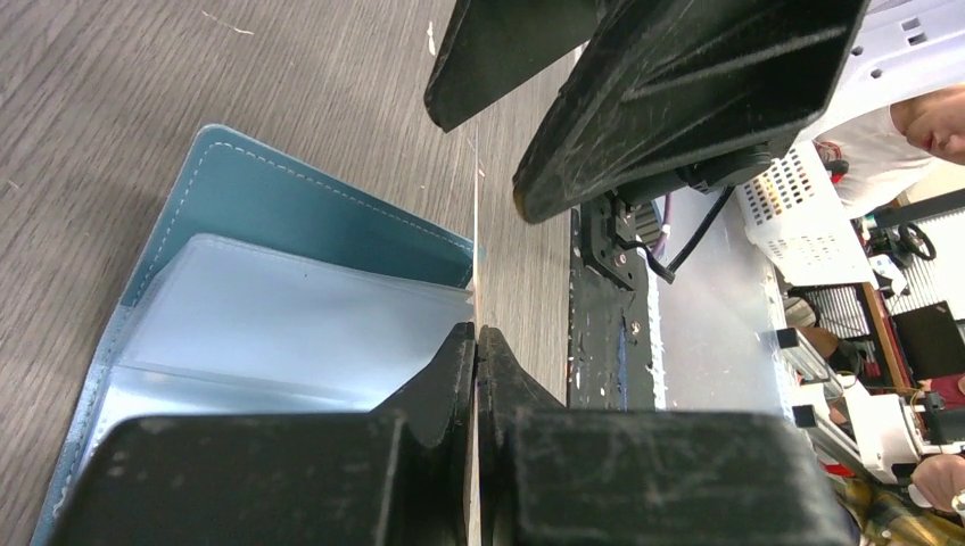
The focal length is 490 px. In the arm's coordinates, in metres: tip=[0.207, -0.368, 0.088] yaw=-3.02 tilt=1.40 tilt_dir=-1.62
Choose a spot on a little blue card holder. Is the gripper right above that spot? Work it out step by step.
Little blue card holder: pixel (313, 226)
Where the gripper would land: (344, 381)
Offset right in the image ≈ -0.047 m
Offset up in the image ≈ 0.028 m
Image right, in the arm's axes = (cos(yaw), sin(yaw)) = (cos(-3.02), sin(-3.02)) = (-0.993, -0.121)
Image up, in the arm's axes = (-sin(yaw), cos(yaw)) = (0.121, -0.993)
Move = offset right * image right + offset up * image up = -0.047 * (-0.993, -0.121) + 0.028 * (0.121, -0.993) = (0.050, -0.022) m
Target = tip + move = (0.207, -0.368) + (0.050, -0.022) = (0.257, -0.390) m
Distance to move = sqrt(0.050^2 + (-0.022)^2) = 0.055 m
Lined up (within 0.02 m)? 0.055 >= 0.02, so no
